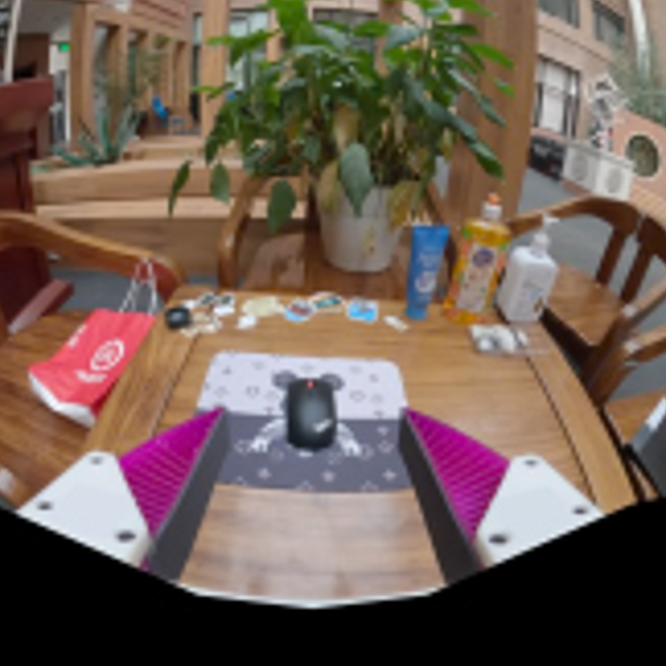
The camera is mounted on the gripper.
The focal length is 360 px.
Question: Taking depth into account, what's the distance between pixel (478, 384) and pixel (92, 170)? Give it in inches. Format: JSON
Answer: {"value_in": 101.2}

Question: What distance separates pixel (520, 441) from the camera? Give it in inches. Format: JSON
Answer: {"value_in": 15.6}

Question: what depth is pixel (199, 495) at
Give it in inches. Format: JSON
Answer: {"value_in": 4.4}

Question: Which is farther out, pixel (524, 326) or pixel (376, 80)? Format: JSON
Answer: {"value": "pixel (376, 80)"}

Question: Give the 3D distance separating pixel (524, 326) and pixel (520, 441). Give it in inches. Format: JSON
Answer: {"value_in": 10.5}

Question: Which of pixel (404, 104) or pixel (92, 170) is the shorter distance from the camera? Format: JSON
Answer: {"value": "pixel (404, 104)"}

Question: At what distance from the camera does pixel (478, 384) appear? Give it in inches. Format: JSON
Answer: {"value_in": 18.8}

